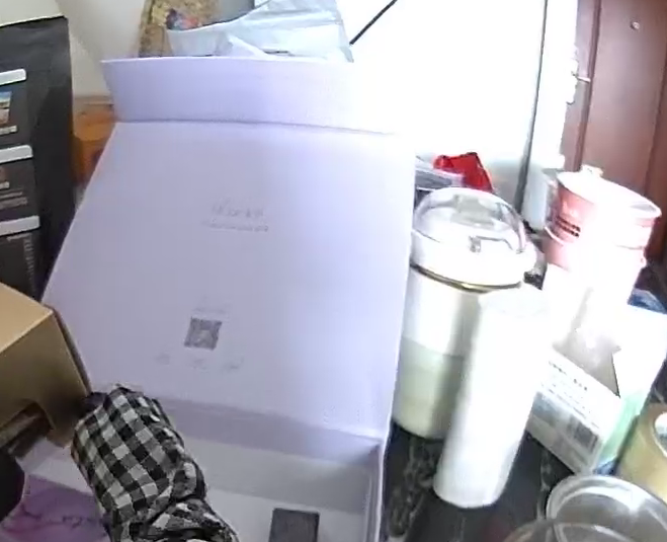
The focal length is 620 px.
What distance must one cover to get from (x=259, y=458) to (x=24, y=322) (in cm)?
22.6

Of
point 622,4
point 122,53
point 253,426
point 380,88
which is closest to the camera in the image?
point 253,426

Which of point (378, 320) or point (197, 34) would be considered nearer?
point (378, 320)

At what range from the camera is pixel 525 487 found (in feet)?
1.279

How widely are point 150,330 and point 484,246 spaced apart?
200mm

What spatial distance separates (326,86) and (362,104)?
0.027 metres

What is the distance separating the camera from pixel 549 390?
426 millimetres

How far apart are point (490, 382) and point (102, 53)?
64.3 cm

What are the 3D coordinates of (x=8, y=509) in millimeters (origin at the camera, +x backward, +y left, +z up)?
(-120, 74, -52)

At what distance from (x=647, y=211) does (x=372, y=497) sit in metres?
0.305

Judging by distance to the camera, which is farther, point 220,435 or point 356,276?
point 356,276

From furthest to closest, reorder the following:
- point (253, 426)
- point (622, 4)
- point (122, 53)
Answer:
point (622, 4) → point (122, 53) → point (253, 426)

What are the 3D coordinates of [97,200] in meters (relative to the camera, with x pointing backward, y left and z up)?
(-0.408, 0.157, 0.054)

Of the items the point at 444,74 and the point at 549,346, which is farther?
the point at 444,74

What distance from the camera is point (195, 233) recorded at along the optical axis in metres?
0.389

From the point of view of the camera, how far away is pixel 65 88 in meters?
0.372

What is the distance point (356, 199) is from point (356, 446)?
0.162 m

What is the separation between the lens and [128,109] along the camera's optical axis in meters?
0.446

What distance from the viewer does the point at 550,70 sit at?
90.8 cm

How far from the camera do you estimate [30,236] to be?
0.380 meters

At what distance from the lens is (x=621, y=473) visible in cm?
40.2

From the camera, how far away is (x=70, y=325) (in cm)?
35.3

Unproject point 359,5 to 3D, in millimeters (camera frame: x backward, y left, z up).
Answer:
(-922, -57, 421)
